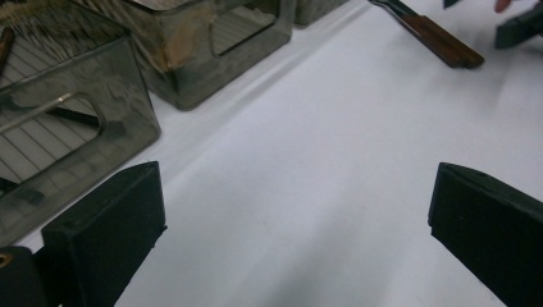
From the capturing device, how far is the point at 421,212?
17.3 centimetres

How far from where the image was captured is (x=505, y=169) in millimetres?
198

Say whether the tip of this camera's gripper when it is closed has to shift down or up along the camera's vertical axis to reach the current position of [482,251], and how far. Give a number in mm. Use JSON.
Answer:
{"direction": "down", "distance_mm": 18}

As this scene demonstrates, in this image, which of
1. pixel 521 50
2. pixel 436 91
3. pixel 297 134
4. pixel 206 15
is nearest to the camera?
pixel 206 15

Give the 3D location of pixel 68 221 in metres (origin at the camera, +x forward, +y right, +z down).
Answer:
(0.056, -0.041, 0.014)

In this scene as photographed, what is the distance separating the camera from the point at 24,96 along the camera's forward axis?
115 millimetres

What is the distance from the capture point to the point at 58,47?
0.787 feet

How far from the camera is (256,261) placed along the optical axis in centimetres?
14.9

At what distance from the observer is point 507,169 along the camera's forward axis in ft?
0.651

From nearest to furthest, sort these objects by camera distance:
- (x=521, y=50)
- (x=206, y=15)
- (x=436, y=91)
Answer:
1. (x=206, y=15)
2. (x=436, y=91)
3. (x=521, y=50)

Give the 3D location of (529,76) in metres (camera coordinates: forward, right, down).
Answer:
(0.274, 0.256, -0.077)

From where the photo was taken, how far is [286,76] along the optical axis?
9.93 inches

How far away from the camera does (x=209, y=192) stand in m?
0.174

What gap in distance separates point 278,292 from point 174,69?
0.152m

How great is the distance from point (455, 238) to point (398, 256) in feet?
0.279

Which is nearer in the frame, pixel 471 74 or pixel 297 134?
pixel 297 134

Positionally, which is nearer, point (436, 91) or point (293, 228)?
point (293, 228)

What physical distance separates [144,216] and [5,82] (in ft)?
0.799

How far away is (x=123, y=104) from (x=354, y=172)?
15.0cm

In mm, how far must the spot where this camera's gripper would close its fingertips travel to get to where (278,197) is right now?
65

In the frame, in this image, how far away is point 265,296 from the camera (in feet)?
0.456

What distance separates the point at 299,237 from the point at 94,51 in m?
0.141

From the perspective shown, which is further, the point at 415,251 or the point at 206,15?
the point at 206,15

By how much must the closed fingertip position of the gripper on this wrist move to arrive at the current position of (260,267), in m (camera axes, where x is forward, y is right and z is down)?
(0.034, -0.015, 0.053)

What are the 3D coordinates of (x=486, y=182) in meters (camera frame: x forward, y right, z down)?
(0.073, 0.057, 0.008)

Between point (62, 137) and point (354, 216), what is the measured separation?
0.202 meters

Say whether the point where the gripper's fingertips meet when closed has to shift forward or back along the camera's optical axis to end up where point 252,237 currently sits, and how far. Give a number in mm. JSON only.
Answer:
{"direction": "forward", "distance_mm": 44}
